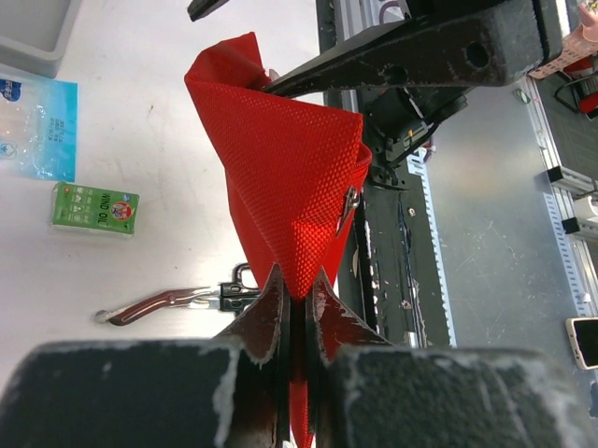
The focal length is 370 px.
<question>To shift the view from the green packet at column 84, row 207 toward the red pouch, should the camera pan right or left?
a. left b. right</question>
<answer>b</answer>
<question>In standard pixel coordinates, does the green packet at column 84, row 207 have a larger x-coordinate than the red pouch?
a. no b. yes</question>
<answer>a</answer>
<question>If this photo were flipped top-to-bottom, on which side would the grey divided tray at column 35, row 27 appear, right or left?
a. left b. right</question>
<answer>a</answer>
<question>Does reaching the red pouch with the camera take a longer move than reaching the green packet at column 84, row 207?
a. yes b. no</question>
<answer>b</answer>
